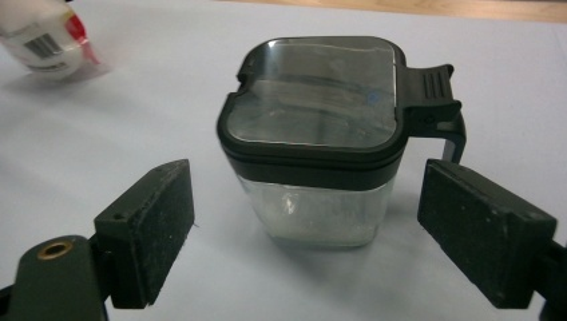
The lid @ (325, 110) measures 9 centimetres across.
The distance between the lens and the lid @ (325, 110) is 11 centimetres.
